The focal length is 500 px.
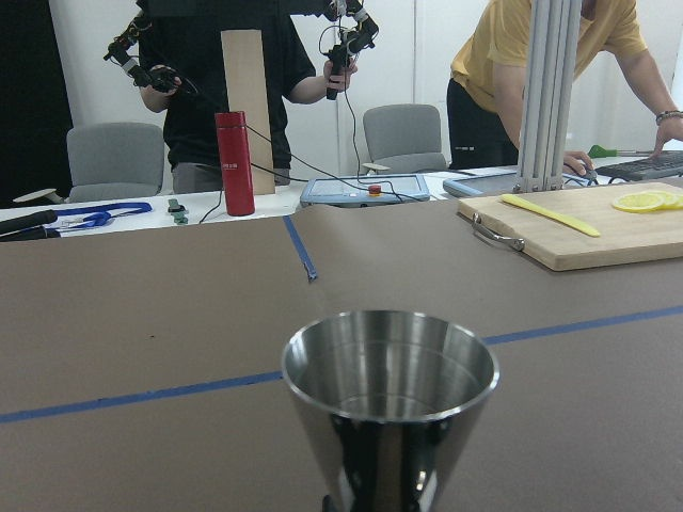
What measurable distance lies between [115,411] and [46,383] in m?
0.07

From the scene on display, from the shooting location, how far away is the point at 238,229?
0.67 meters

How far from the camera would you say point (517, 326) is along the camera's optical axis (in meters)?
0.39

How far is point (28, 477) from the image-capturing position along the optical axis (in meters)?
0.26

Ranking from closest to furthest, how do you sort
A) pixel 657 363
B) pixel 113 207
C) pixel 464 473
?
pixel 464 473 → pixel 657 363 → pixel 113 207

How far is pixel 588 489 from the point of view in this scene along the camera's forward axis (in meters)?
0.24

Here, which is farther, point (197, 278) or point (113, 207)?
point (113, 207)

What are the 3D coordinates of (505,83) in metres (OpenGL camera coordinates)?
(0.492, 0.529, -1.497)

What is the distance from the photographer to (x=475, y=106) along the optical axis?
179.6cm

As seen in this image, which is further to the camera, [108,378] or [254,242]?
[254,242]

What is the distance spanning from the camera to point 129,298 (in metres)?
0.47

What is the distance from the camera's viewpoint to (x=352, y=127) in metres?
2.58

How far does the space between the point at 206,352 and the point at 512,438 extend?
0.22m

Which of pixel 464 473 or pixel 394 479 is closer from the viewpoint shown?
pixel 394 479

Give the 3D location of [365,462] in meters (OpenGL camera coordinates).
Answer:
(0.008, -0.069, -0.167)

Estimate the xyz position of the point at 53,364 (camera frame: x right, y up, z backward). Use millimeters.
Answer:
(-214, -79, -368)

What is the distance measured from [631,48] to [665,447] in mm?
1726

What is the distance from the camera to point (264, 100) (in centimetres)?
123.4

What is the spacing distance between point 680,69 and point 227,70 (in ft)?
6.83

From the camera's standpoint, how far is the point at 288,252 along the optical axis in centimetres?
57.7

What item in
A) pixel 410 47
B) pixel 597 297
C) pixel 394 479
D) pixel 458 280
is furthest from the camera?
pixel 410 47

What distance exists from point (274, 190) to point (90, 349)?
3.148 ft

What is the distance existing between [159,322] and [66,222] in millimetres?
841
